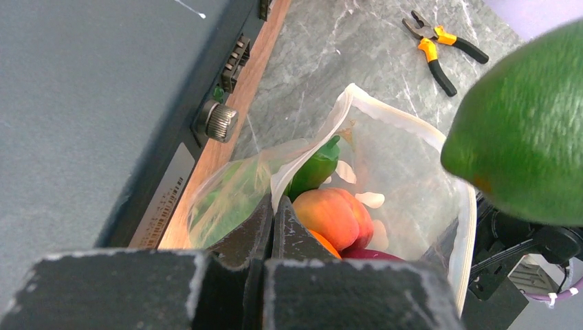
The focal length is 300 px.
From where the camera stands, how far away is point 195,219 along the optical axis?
344 millimetres

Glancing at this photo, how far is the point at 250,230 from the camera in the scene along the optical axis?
9.6 cm

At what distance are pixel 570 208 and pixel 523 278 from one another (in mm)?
399

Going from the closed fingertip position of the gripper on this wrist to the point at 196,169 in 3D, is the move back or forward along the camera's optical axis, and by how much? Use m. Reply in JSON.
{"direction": "forward", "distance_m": 0.209}

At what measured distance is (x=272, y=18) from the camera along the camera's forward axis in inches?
16.47

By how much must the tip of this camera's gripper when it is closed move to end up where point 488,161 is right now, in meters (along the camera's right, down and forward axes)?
(0.068, -0.019, -0.057)

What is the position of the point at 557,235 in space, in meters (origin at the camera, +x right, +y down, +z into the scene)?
(0.259, 0.067, 0.286)

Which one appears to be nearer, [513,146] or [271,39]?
[513,146]

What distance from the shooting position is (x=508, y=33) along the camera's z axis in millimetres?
472

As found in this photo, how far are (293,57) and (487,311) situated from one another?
1.366ft

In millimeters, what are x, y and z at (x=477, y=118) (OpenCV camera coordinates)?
(60, -15, 94)

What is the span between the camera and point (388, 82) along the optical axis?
0.427 meters

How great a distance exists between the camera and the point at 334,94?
16.23 inches

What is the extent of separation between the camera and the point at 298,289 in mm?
32

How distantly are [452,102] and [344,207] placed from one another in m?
0.291

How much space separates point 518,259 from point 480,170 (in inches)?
15.38

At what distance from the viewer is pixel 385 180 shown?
15.51 inches

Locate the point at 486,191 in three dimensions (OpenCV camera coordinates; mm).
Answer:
(65, 8, 97)

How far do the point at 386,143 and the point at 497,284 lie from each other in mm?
227

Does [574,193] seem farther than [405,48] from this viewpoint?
No

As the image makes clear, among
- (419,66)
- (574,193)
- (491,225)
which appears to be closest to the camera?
(574,193)

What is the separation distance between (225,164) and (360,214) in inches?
7.27

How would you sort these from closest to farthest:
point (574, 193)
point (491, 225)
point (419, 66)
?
point (574, 193) → point (491, 225) → point (419, 66)

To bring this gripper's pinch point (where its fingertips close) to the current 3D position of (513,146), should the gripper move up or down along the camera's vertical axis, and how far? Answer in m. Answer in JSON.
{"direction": "up", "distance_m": 0.024}

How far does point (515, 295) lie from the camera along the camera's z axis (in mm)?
376

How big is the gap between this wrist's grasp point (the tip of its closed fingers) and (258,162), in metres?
0.227

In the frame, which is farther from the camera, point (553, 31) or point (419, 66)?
point (419, 66)
